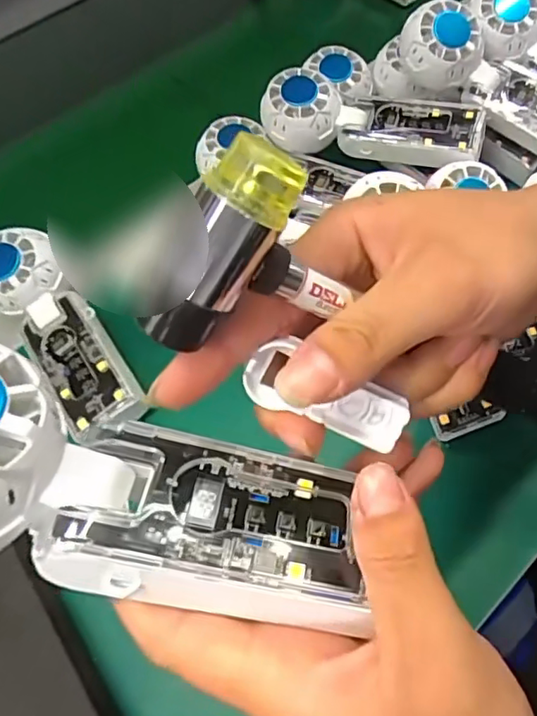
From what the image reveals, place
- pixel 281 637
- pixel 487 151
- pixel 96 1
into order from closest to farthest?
pixel 281 637
pixel 487 151
pixel 96 1

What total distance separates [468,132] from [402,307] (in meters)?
0.279

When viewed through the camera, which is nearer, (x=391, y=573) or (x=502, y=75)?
(x=391, y=573)

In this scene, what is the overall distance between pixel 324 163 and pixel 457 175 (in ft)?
0.374

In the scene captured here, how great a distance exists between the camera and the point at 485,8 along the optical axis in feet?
1.214

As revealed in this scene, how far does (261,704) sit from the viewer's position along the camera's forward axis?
6.68 inches

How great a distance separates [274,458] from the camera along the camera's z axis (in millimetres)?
198

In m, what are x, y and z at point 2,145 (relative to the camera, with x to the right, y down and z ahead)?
(-0.293, -0.246, 0.666)

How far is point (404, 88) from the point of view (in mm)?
419

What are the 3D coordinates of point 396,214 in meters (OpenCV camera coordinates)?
(0.044, -0.048, 0.175)

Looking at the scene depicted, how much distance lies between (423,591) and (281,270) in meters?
0.100

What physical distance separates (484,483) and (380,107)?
277 mm

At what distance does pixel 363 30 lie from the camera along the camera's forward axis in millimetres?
604

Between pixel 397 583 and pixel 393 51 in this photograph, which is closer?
pixel 397 583

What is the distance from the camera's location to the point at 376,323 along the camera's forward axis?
0.520 feet

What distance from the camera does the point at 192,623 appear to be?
181 mm

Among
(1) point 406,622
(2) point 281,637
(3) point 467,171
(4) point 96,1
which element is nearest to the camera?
(1) point 406,622

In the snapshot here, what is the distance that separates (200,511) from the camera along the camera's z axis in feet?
0.585

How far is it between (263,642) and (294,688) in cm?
1.6

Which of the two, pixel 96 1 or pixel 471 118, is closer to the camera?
pixel 471 118

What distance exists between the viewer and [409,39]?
37.4 cm

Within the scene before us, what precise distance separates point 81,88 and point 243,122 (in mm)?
330

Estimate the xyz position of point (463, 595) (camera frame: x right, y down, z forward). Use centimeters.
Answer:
(11.4, 13.4, 31.4)
